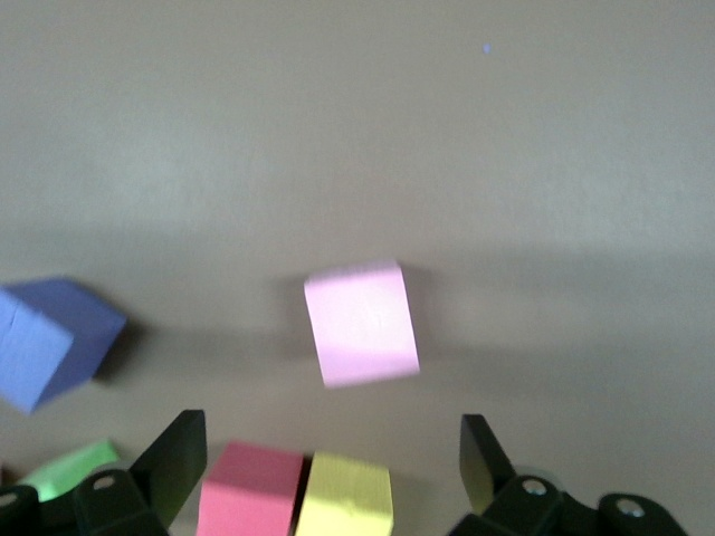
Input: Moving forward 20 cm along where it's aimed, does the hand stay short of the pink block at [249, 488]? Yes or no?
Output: no
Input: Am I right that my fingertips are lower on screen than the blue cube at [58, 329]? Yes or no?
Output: yes
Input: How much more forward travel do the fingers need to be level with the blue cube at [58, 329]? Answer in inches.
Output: 4.0
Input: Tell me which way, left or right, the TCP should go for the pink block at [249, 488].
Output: left
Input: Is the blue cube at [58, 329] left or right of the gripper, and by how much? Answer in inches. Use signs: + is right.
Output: -6.9
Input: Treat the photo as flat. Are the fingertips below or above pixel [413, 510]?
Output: above
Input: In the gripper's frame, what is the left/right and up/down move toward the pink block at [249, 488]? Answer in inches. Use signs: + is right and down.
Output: -2.5, 3.5
